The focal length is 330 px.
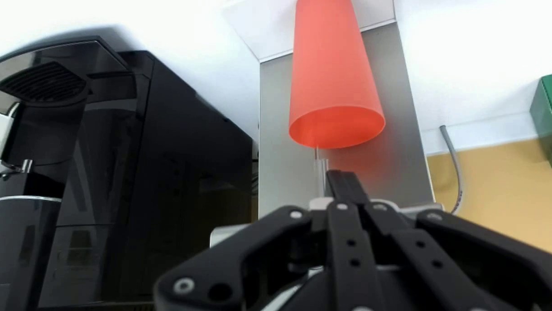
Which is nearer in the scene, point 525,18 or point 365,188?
point 365,188

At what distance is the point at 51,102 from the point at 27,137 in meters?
0.058

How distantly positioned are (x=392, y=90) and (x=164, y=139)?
295 mm

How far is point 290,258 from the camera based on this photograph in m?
0.123

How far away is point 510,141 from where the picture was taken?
0.613m

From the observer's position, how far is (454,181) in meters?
0.622

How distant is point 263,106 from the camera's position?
41.9cm

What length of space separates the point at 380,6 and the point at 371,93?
5.61 inches

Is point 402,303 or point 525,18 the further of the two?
point 525,18

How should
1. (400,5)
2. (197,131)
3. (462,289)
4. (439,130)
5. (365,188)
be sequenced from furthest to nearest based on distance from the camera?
(439,130)
(197,131)
(400,5)
(365,188)
(462,289)

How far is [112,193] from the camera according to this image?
0.373 m

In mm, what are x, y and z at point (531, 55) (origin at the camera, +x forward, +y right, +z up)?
(467, 363, 143)

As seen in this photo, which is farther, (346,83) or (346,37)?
(346,37)

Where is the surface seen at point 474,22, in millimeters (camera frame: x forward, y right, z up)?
(410, 248, 166)

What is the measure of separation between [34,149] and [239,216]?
1.079ft

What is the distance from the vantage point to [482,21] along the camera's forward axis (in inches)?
16.16

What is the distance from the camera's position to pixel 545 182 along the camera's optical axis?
1.871 feet

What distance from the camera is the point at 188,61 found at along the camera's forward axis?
471 mm

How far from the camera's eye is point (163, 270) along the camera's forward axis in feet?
1.353

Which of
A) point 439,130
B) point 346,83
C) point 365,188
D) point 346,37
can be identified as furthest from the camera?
point 439,130

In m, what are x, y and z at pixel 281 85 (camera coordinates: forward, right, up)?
(0.417, 0.008, 0.088)

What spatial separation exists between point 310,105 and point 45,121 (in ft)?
1.354

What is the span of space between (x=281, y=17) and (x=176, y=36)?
14.3cm
